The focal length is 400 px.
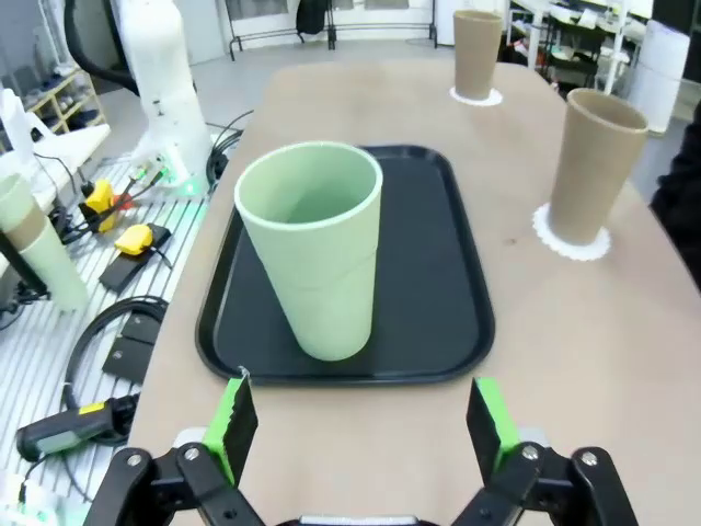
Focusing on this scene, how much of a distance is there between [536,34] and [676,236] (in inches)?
97.69

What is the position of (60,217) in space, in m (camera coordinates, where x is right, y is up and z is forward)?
(-0.584, 0.111, 0.639)

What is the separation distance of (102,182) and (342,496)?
733 mm

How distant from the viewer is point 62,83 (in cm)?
212.6

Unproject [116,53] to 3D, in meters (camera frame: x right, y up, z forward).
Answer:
(-2.811, 2.614, 3.617)

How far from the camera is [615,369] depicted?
293 millimetres

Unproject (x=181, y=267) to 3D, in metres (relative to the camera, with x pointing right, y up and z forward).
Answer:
(-0.281, 0.009, 0.610)

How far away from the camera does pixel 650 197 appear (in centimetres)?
180.9

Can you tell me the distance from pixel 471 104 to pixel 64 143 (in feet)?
3.496

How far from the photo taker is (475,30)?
53.0cm

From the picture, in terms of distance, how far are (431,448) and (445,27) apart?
3.975m

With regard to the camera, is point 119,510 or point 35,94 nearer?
point 119,510

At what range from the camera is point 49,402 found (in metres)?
0.451

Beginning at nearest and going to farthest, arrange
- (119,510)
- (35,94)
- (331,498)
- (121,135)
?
(119,510)
(331,498)
(35,94)
(121,135)

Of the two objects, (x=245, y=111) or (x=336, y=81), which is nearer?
(x=336, y=81)

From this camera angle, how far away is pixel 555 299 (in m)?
0.349

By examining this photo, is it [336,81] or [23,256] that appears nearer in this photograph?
[23,256]

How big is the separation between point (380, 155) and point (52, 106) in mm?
3037

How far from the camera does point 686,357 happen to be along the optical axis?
0.287m

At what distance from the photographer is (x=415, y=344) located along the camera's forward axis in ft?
1.077

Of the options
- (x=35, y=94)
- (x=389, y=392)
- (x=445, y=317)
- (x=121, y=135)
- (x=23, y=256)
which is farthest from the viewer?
(x=121, y=135)

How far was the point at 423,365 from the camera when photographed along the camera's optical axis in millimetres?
314

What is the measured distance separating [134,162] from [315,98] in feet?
1.316
